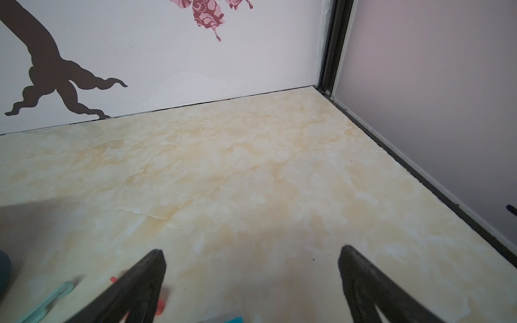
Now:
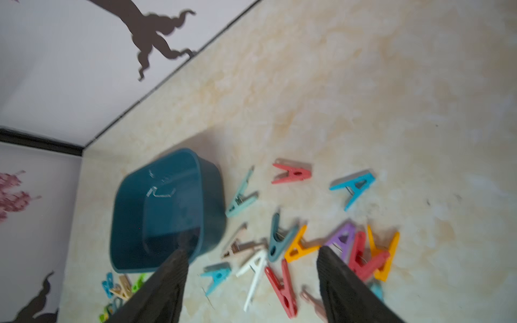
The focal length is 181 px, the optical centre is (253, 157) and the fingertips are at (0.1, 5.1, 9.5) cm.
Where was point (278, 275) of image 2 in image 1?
out of view
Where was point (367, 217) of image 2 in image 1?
out of view
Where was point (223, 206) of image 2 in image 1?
out of view
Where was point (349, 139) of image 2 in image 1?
[229, 259]
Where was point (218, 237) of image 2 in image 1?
out of view
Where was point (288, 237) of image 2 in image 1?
out of view
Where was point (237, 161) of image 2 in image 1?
[59, 262]
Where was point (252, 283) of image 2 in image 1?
out of view
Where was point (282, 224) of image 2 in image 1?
out of view
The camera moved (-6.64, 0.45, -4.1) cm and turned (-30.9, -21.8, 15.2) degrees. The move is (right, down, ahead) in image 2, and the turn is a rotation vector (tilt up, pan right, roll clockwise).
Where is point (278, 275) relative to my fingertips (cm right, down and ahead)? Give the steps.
Match in image 1: out of view, so can't triangulate
Depth by eye ≈ 24.7 cm
Right of the camera ≈ 3.5 cm
Down from the camera ≈ 15.1 cm
From the fingertips = (right, down, depth) − fingertips = (3.5, 15.1, 24.7) − (0.1, 5.1, 9.5) = (3.4, 10.0, 15.2) cm
Would the fingertips close on that exact spot? no
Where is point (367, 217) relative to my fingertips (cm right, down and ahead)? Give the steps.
Match in image 1: out of view, so can't triangulate
Depth by eye ≈ 21.2 cm
Right of the camera ≈ 13.4 cm
Down from the camera ≈ 6.5 cm
From the fingertips = (right, down, depth) − fingertips = (13.4, 6.5, 21.2) − (0.1, 5.1, 9.5) = (13.3, 1.4, 11.7) cm
Would the fingertips close on that exact spot? no
